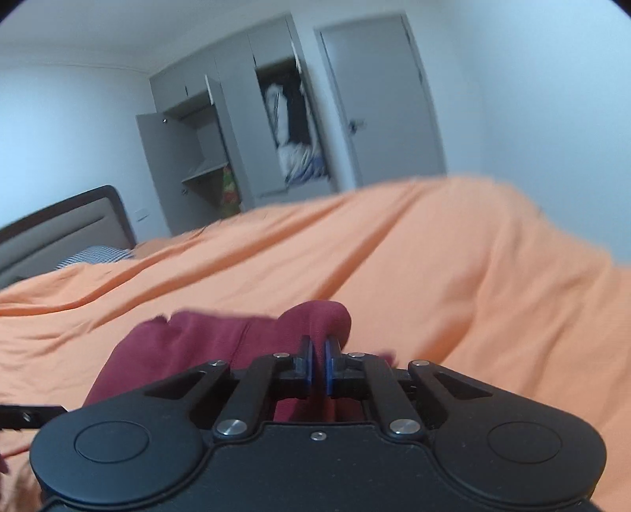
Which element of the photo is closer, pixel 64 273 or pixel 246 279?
pixel 246 279

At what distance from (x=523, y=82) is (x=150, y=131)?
10.884ft

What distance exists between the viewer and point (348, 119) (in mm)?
2465

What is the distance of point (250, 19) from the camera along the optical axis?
2.104 meters

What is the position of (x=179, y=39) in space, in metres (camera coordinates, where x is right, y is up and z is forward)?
(-1.501, 2.498, 2.217)

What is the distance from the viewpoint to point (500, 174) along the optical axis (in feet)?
6.545

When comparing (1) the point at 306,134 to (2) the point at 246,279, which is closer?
(2) the point at 246,279

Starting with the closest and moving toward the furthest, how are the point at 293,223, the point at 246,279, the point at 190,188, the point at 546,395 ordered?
the point at 546,395 < the point at 246,279 < the point at 293,223 < the point at 190,188

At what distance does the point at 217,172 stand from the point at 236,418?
350.1cm

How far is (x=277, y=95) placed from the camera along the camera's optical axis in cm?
250.9

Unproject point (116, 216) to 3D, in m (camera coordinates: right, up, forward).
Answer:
(-1.550, 0.420, 1.881)

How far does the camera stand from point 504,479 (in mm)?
37

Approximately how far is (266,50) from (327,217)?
2.594 meters

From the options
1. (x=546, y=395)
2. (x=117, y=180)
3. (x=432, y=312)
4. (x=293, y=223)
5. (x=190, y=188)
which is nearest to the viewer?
(x=546, y=395)

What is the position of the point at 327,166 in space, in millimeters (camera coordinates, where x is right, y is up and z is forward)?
(87, 955, 2628)

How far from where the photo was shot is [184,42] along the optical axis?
7.405 feet

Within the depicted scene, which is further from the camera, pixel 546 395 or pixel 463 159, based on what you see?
pixel 463 159

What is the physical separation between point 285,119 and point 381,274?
2.692m

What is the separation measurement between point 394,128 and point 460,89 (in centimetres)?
76.8

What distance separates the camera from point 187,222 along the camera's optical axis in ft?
9.888

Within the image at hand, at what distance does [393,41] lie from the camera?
206.1 centimetres

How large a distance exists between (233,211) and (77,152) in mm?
1746

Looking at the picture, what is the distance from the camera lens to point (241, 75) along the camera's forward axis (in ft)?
7.783
